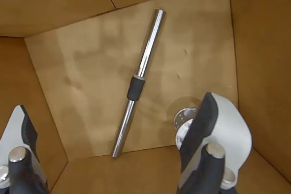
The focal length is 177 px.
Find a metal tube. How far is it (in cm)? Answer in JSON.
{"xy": [143, 66], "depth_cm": 25.1}
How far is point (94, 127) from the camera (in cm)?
29.4
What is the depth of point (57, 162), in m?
0.28
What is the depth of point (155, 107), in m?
0.27
